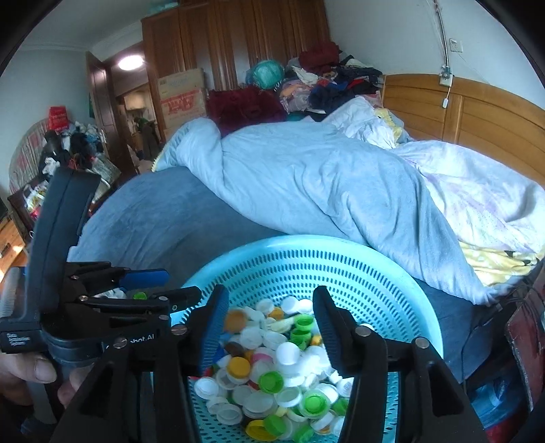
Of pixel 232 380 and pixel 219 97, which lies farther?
pixel 219 97

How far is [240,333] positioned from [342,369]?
0.777 feet

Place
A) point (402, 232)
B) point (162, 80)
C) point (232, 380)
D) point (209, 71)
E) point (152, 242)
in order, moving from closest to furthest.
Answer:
point (232, 380), point (402, 232), point (152, 242), point (162, 80), point (209, 71)

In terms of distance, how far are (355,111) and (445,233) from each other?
1093 millimetres

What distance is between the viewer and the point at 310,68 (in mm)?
1334

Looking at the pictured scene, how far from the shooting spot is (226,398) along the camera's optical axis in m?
0.206

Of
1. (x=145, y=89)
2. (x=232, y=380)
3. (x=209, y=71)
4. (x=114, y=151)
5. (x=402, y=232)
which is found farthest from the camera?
(x=145, y=89)

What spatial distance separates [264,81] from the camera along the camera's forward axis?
1434mm

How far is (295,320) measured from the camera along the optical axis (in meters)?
0.321

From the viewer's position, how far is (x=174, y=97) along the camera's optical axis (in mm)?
1352

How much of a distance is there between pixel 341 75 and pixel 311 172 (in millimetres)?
1300

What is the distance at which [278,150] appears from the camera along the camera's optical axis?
0.877 meters

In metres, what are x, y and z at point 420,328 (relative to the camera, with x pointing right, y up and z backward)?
(0.190, -0.114, -0.190)

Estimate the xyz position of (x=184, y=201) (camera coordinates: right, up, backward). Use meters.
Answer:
(-0.334, 0.141, -0.791)

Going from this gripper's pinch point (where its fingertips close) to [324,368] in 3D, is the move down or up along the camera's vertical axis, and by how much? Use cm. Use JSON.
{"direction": "down", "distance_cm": 13.5}

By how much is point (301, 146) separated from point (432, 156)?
0.577 metres

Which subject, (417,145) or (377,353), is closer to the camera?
(377,353)

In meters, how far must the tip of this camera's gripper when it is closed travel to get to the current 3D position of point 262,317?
0.211

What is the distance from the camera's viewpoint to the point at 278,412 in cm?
18.9

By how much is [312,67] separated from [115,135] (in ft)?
7.707

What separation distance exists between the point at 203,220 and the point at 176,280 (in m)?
0.256

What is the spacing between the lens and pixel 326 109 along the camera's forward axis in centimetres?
122.6

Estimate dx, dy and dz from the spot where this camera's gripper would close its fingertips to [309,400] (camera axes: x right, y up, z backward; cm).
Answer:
(4.9, -16.3, -6.5)

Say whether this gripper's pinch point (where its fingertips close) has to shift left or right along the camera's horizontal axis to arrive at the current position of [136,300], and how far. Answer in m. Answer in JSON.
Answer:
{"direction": "left", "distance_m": 0.093}

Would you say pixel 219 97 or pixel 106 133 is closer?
pixel 219 97

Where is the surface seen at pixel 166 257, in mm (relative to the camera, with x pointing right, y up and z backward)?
(-271, -56, -518)

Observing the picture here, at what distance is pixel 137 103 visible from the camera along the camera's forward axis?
3.438 m
